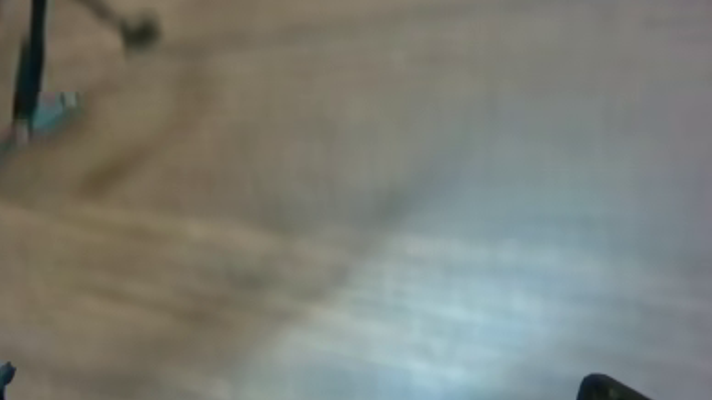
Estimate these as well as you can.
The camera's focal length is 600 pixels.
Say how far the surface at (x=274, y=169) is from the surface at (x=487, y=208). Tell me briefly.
The estimated distance from the surface at (x=487, y=208) to the surface at (x=274, y=169) is 9 centimeters.

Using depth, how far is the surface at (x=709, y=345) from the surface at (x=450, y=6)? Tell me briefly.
The surface at (x=709, y=345) and the surface at (x=450, y=6) are 17 centimeters apart.

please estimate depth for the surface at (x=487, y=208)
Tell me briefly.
Seen from the camera, the surface at (x=487, y=208) lies at a depth of 24 centimeters.

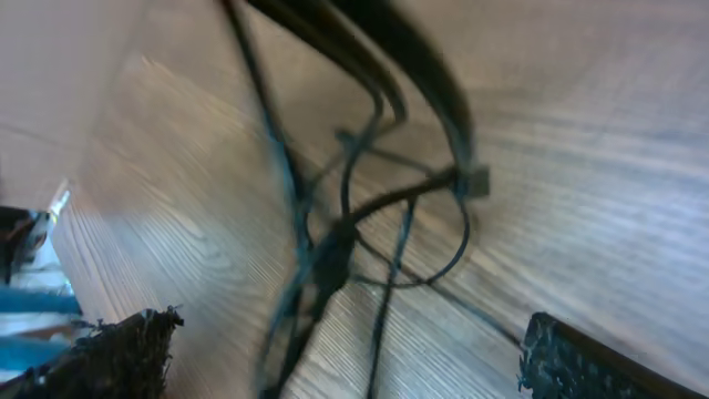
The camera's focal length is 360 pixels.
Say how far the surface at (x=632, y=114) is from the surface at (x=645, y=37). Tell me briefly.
The estimated distance from the surface at (x=645, y=37) to the surface at (x=632, y=114) is 5 centimeters.

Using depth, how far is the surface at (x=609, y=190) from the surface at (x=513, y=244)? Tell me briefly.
The surface at (x=609, y=190) and the surface at (x=513, y=244) are 7 centimeters apart.

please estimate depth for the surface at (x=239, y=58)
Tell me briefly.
Seen from the camera, the surface at (x=239, y=58) lies at a depth of 49 centimeters.

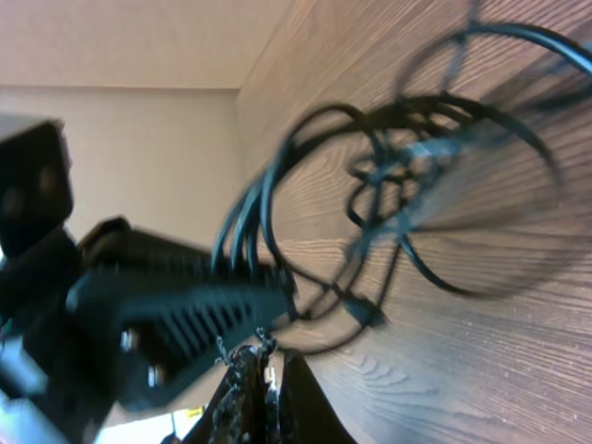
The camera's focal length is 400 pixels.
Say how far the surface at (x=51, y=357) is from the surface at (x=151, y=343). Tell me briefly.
The estimated distance from the surface at (x=151, y=343) to the surface at (x=51, y=357) is 4 centimeters.

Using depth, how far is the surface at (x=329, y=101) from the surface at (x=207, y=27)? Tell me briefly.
The surface at (x=329, y=101) and the surface at (x=207, y=27) are 29 centimeters apart.

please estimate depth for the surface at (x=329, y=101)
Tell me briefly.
Seen from the camera, the surface at (x=329, y=101) lies at a depth of 55 centimeters.

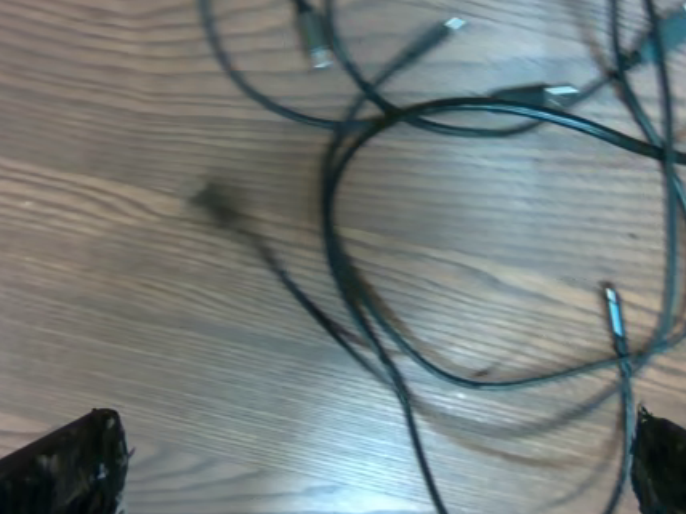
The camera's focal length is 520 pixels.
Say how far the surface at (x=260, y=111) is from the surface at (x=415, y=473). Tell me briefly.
The estimated distance from the surface at (x=415, y=473) to the surface at (x=260, y=111) is 23 centimeters.

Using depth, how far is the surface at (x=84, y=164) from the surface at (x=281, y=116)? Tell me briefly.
The surface at (x=84, y=164) and the surface at (x=281, y=116) are 11 centimeters apart.

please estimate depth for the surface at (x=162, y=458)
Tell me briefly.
Seen from the camera, the surface at (x=162, y=458) lies at a depth of 34 centimeters.

